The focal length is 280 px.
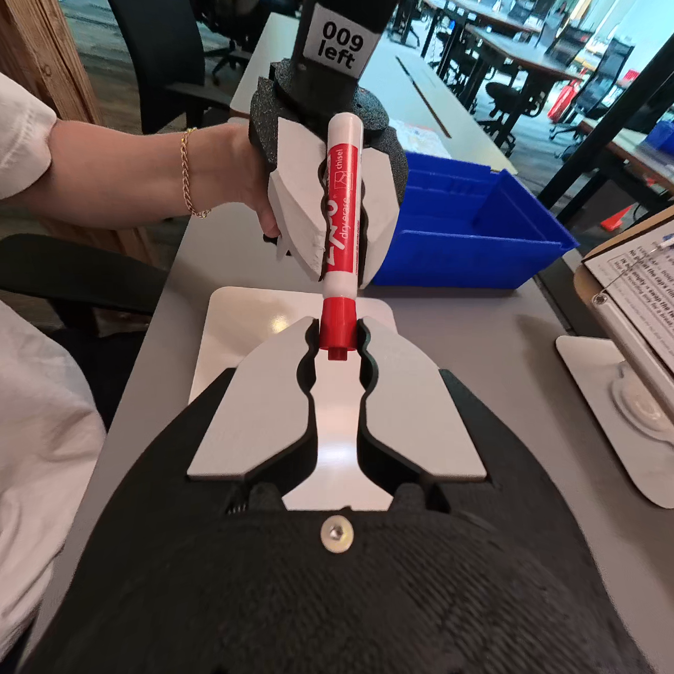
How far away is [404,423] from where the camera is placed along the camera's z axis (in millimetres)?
75

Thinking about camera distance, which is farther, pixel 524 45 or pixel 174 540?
pixel 524 45

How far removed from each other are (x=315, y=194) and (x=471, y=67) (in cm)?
475.2

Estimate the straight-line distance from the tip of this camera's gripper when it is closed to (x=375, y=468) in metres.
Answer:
0.08

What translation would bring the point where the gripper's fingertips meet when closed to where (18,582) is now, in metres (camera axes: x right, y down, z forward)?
(-0.247, 0.197, 0.074)

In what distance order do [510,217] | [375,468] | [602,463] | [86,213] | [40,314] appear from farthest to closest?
[40,314]
[510,217]
[602,463]
[86,213]
[375,468]

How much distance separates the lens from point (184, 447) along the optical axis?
69mm

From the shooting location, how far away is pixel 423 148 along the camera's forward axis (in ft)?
2.41

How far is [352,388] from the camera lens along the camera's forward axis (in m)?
0.31

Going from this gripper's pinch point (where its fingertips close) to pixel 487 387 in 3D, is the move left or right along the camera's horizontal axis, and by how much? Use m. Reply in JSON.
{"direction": "right", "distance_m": 0.187}

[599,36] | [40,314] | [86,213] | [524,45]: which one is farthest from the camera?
[599,36]

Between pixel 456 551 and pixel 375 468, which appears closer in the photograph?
pixel 456 551

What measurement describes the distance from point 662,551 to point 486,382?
0.22 meters

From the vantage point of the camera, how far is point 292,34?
113.0 cm

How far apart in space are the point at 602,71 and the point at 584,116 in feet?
1.82

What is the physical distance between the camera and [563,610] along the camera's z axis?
0.136 feet

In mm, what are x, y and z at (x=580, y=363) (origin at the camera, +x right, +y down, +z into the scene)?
(352, 38, 409)

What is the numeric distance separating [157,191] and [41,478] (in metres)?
0.28

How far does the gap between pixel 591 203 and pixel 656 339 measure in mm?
2595

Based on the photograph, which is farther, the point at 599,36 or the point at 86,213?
the point at 599,36

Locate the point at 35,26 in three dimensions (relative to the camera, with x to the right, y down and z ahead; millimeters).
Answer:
(-539, -555, 506)

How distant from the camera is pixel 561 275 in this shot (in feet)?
1.77

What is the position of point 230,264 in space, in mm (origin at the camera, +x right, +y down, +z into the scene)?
(-140, -96, 373)

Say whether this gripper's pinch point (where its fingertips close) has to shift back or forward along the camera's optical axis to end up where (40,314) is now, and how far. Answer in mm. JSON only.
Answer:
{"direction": "forward", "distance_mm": 907}

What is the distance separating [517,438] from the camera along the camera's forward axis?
0.235ft

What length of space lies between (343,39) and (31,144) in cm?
27.0

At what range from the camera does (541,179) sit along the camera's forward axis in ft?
9.78
